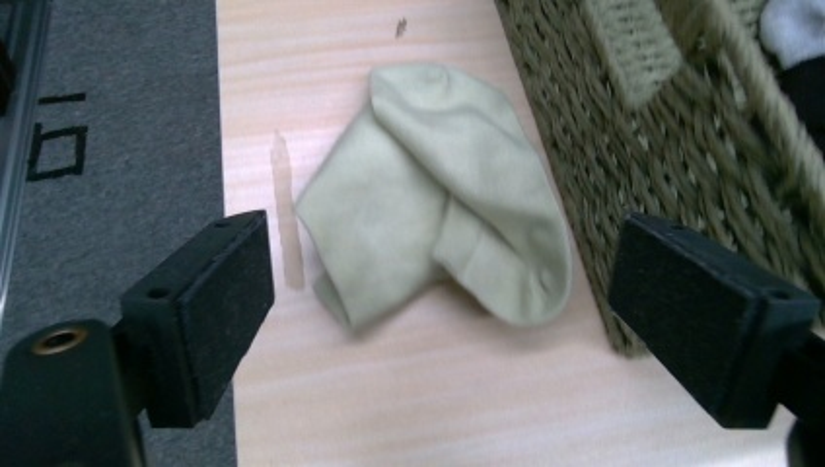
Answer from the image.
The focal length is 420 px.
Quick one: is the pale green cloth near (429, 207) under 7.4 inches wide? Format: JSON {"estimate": true}
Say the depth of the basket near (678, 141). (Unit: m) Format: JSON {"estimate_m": 0.14}
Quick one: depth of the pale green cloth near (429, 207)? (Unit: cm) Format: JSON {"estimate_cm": 21}
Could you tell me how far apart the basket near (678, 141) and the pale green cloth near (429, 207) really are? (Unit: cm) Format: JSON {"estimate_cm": 11}
